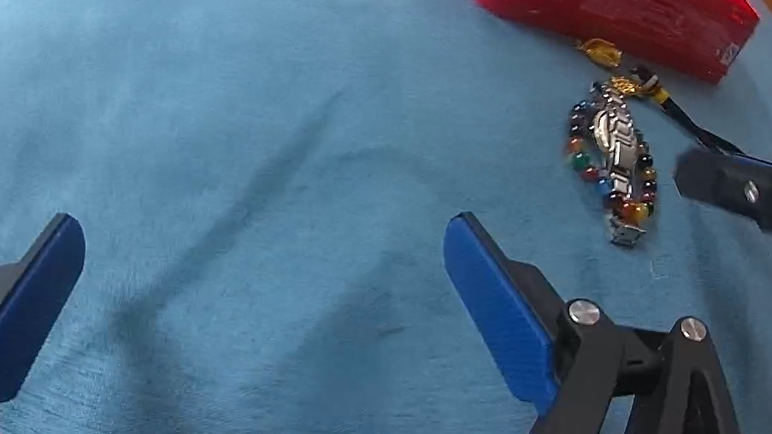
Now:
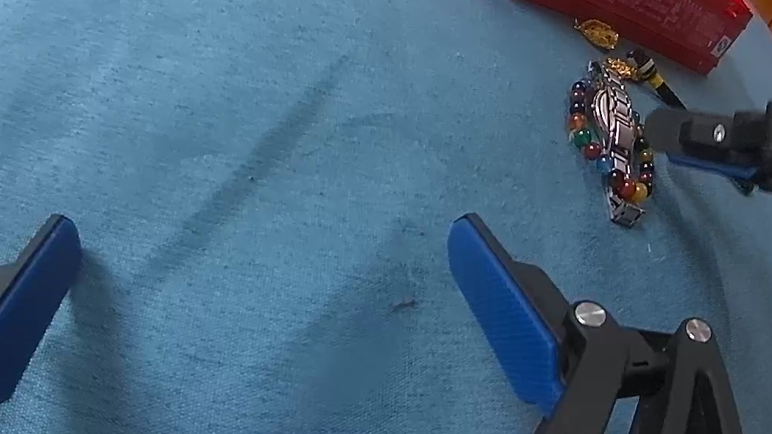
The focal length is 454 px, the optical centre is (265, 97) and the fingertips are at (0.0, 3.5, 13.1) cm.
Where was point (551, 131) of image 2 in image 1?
[548, 156]
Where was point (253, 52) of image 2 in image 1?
[251, 90]
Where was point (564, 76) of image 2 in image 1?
[562, 99]
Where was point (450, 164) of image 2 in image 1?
[442, 194]
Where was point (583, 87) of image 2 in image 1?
[582, 109]
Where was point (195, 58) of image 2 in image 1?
[195, 97]
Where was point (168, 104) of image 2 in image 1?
[169, 142]
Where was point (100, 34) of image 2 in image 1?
[106, 75]
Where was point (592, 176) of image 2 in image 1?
[590, 199]
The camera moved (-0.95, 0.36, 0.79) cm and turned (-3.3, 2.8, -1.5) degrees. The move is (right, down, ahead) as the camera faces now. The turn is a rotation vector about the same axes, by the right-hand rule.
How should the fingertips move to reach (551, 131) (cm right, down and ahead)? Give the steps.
In image 1: (548, 156)
Lens distortion: too large to triangulate
Depth by eye ≈ 16.2 cm
Right of the camera ≈ 12.0 cm
Down from the camera ≈ 1.4 cm
Offset = (right, down, depth) - fingertips = (12.0, 1.4, 16.2) - (0.0, 3.5, 13.1) = (12.0, -2.1, 3.1) cm
Between the fingers? no
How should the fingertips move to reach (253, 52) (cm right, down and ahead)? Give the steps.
In image 1: (251, 90)
Lens distortion: small
Corrected for the turn = (251, 90) rotated by (3.3, -2.8, 1.5) degrees = (229, 63)
Parallax in x = 229 - 253 = -24 px
Pixels from centre = 229 - 265 = -36 px
Depth = (focal length * move right - pixels from centre * move ahead) / parallax = (454 * (-0.95) - (-36) * 0.79) / (-24) = (-431.3 - (-28.44)) / (-24) = -402.86 / (-24) = 16.8 cm
Right of the camera = (x - centre x) * depth / focal length = (253 - 265) * 16.8 / 454 = -0.4 cm
Down from the camera = (y - centre y) * depth / focal length = (52 - 97) * 16.8 / 454 = -1.7 cm
Offset = (right, down, depth) - fingertips = (-0.4, -1.7, 16.8) - (0.0, 3.5, 13.1) = (-0.4, -5.2, 3.7) cm
Between the fingers? no
